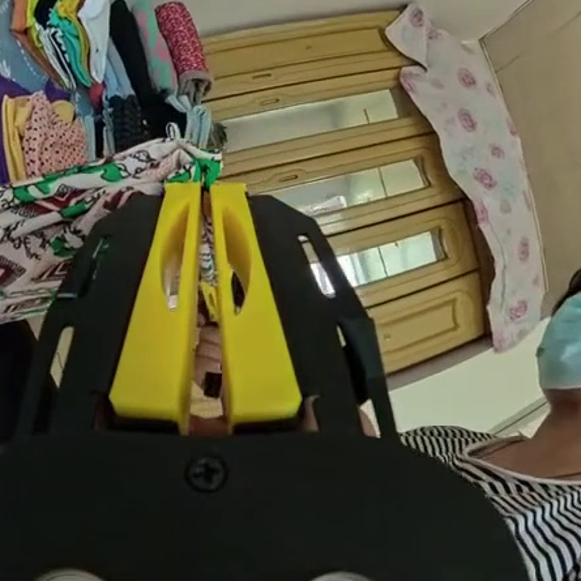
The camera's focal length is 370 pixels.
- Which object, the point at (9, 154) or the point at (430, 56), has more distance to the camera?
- the point at (430, 56)
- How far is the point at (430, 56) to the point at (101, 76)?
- around 2.08 m
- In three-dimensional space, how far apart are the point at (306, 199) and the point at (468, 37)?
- around 2.32 m
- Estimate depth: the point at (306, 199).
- around 2.05 m
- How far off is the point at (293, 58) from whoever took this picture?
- around 1.86 m
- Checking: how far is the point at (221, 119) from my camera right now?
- around 1.84 m
